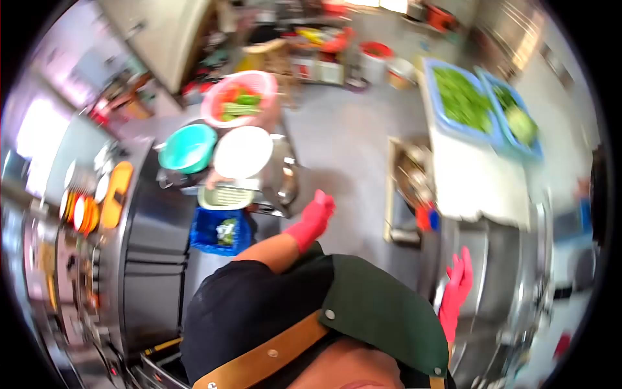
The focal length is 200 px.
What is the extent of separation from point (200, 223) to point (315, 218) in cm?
89.1

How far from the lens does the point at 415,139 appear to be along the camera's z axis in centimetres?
144.2

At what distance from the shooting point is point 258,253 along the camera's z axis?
39.3 cm

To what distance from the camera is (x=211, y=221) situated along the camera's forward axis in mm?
1220

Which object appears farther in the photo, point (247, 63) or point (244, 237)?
point (247, 63)

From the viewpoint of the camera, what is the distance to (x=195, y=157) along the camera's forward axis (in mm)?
673

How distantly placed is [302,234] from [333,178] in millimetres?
1127

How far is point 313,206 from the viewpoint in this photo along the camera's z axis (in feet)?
1.778

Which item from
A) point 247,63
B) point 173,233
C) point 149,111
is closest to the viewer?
point 173,233

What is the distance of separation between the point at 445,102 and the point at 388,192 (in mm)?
878

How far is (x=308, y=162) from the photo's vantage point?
1.635 metres

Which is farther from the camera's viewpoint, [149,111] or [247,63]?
[149,111]

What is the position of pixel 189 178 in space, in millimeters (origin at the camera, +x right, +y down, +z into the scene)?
(-474, -74, 736)

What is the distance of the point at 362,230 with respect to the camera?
138.5 centimetres

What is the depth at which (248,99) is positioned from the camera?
2.219 ft

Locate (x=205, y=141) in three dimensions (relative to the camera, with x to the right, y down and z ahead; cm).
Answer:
(-36.9, -20.9, 67.4)

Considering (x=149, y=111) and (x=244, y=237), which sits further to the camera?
(x=149, y=111)

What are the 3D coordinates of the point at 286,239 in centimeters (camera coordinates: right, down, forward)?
(-3.6, 9.7, 43.5)

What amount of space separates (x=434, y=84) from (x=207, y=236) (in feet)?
4.738

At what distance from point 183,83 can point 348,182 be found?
1967 mm

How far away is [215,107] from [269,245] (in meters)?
0.684

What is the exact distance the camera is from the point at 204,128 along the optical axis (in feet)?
2.219

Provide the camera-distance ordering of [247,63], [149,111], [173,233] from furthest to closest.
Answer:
[149,111], [247,63], [173,233]
